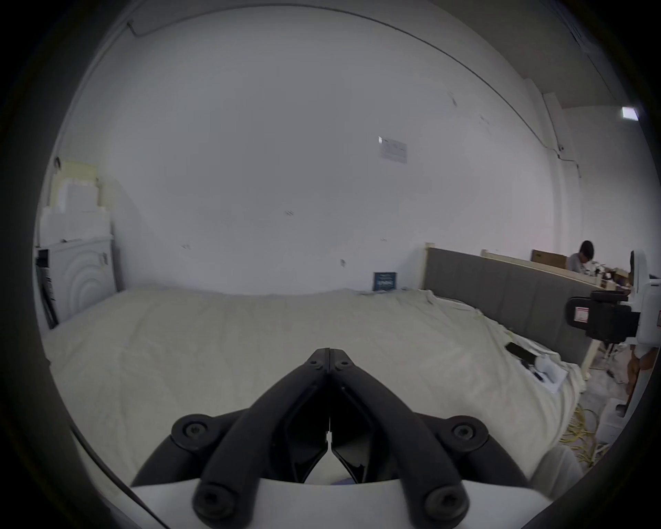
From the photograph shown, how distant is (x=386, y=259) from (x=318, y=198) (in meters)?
0.603

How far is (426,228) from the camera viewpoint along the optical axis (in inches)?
52.30

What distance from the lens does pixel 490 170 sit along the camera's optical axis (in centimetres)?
140.7

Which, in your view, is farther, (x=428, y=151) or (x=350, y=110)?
(x=428, y=151)

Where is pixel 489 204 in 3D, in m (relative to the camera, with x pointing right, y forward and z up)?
(1.584, 1.470, 0.605)

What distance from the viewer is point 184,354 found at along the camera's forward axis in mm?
435

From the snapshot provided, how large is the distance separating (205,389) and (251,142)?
1.208 metres

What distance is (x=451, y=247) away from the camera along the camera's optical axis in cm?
142.1

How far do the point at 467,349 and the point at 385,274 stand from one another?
809mm

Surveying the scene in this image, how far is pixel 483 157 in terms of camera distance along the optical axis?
4.468 feet

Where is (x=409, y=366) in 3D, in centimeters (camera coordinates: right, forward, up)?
(23.2, 49.8, -30.1)

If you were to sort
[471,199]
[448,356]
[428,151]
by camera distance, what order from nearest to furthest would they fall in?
1. [448,356]
2. [428,151]
3. [471,199]

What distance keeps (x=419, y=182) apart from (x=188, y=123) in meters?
1.644

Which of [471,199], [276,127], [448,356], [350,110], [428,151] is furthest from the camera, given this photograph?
[471,199]

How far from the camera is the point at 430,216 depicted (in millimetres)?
1321

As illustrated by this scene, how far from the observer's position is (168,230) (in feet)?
3.031

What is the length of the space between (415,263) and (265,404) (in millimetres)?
1451

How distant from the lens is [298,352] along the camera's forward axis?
55.4 centimetres

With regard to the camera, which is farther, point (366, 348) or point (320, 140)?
point (320, 140)

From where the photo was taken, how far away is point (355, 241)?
1.218 m

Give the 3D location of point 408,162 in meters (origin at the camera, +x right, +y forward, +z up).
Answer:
(0.550, 1.205, 0.733)

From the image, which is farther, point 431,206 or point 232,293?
point 431,206

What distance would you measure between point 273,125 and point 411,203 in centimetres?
105.7
